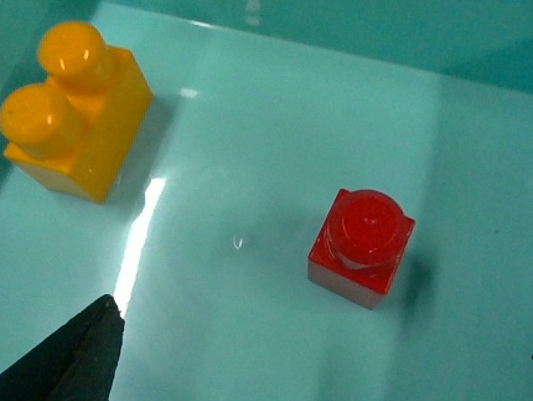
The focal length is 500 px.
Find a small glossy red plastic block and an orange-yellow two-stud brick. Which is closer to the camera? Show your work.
Small glossy red plastic block: pixel (362, 246), depth: about 16.2 cm
Orange-yellow two-stud brick: pixel (76, 123), depth: about 19.6 cm
Compare the depths: 16.2 < 19.6
Closer to the camera: small glossy red plastic block
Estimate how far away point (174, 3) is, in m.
0.259
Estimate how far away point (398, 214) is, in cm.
16.5
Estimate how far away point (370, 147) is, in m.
0.235
